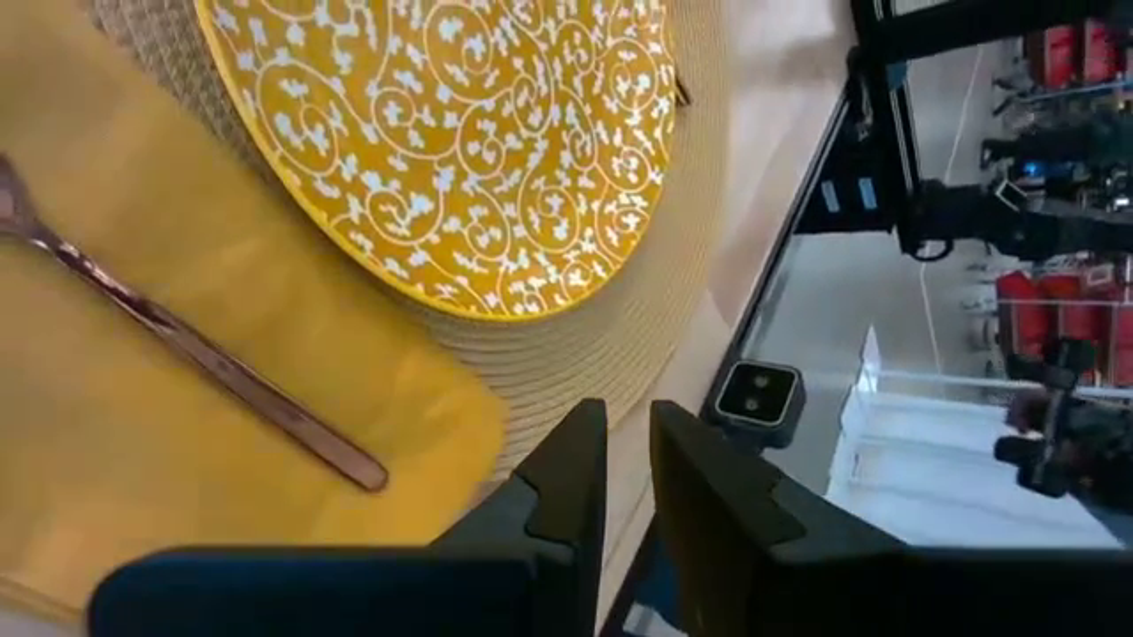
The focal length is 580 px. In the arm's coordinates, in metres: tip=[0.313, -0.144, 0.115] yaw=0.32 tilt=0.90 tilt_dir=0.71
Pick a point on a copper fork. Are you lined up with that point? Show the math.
Copper fork: at (262, 393)
Going straight down, the gripper lands at: (342, 374)
Gap right in the picture: about -0.023 m
Gap up in the picture: about -0.003 m
Picture right, in the arm's axes = (cos(yaw), sin(yaw)) = (cos(0.32), sin(0.32)) = (0.949, 0.315)
Picture up, in the arm's axes = (-sin(yaw), cos(yaw)) = (-0.315, 0.949)
Move = gap right * picture right + gap up * picture up = -0.023 * (0.949, 0.315) + (-0.003) * (-0.315, 0.949) = (-0.021, -0.010) m
Target = tip + move = (0.313, -0.144) + (-0.021, -0.010) = (0.292, -0.154) m
Length of the move = sqrt((-0.021)^2 + (-0.010)^2) = 0.023 m
Lined up (within 0.02 m)? 0.023 >= 0.02, so no
